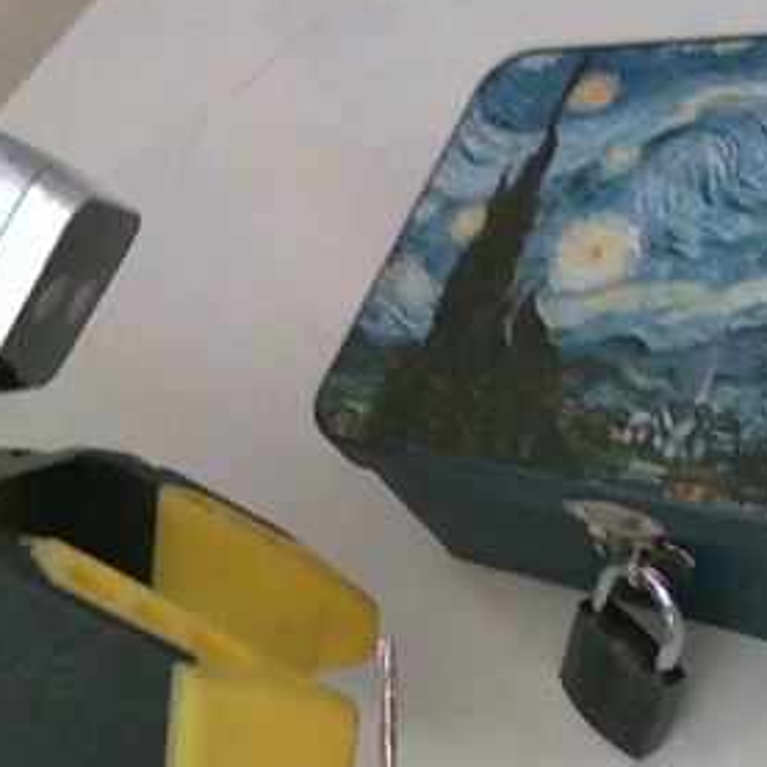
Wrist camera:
Question: Looking at the small dark padlock, how wide is it?
(a) 1.4 centimeters
(b) 0.3 centimeters
(c) 0.7 centimeters
(d) 2.9 centimeters
Answer: d

Question: What's the camera's distance to the small dark padlock?
(a) 25.5 centimeters
(b) 11.6 centimeters
Answer: a

